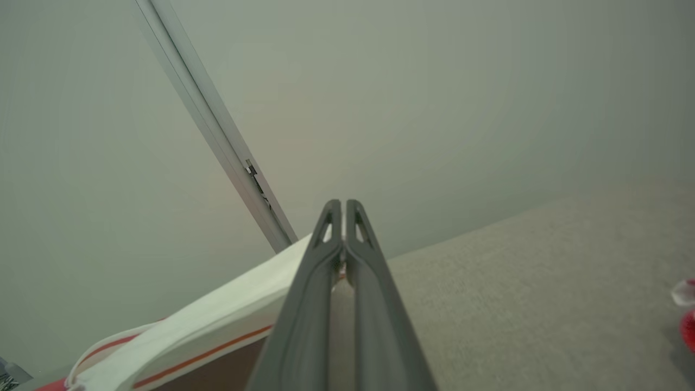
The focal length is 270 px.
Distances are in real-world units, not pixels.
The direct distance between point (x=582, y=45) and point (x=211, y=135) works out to 27.7 in.
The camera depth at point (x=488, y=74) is 18.7 in.
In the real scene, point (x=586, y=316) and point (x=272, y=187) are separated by 20.1 in, point to point.
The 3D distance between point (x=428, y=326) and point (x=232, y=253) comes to 20.2 in.
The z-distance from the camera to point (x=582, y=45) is 17.8 in.
